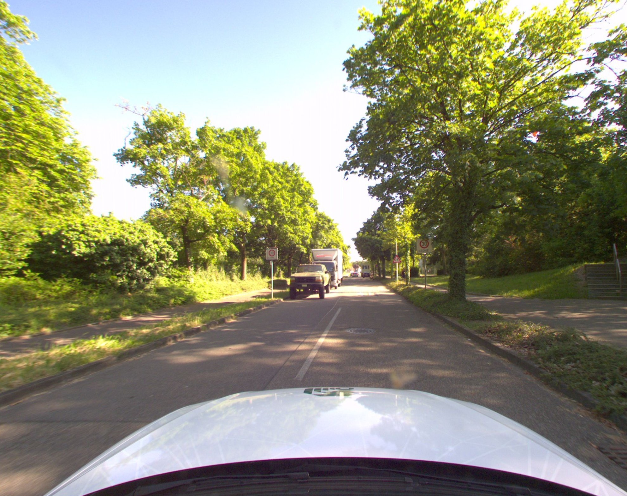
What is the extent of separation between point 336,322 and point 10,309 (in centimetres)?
854

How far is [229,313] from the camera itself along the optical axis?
36.1ft

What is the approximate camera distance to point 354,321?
368 inches

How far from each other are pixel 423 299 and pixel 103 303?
1253cm

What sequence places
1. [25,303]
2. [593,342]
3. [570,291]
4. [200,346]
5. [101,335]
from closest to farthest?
[593,342] → [200,346] → [101,335] → [25,303] → [570,291]

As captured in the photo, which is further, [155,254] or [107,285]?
[155,254]

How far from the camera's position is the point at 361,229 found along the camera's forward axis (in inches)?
1893

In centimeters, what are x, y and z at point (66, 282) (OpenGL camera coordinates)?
(-863, -124, -1100)

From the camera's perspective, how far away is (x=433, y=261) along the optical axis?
56852 millimetres

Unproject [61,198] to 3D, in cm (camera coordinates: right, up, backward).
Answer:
(-1644, 311, -2102)

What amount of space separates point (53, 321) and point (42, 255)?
14.2ft

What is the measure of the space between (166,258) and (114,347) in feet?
30.8

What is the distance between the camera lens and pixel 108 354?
5.82 metres

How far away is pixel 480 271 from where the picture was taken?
25229mm

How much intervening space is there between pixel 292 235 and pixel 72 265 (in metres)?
15.6

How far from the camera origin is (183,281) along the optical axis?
53.8ft

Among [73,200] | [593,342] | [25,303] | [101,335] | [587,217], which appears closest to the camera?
[593,342]

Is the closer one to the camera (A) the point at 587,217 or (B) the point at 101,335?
(B) the point at 101,335

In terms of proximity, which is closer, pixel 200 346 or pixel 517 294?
pixel 200 346

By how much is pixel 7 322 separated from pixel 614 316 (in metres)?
16.0

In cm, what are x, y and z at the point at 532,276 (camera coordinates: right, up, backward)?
(1302, -167, -1760)

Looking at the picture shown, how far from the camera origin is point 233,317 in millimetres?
10543

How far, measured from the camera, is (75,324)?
912 cm
